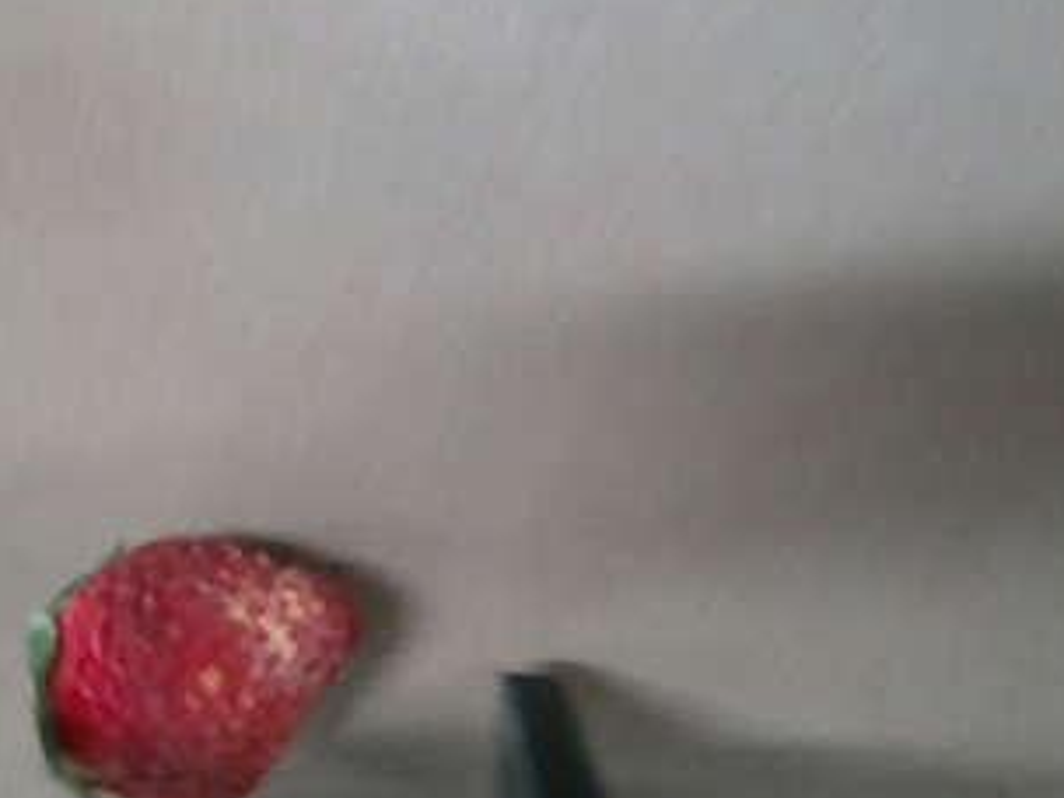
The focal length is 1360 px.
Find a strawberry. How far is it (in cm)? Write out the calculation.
Pixel: (190, 656)
Endpoints: (36, 675), (334, 675)
Apparent span = 334 - 36 = 298 px
Actual span: about 3.5 cm
Depth = focal length * actual span / apparent span = 1360 * 3.5 / 298 = 16.0 cm
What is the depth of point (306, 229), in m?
0.165
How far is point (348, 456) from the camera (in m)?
0.166
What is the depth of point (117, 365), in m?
0.179
